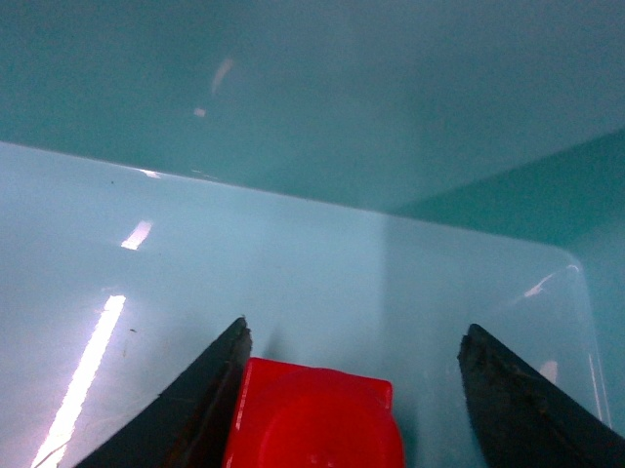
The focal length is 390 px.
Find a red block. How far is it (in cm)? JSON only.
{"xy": [313, 414], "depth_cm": 7.1}
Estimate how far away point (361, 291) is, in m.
0.126
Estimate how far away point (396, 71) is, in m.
0.089
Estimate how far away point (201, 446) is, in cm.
7.2
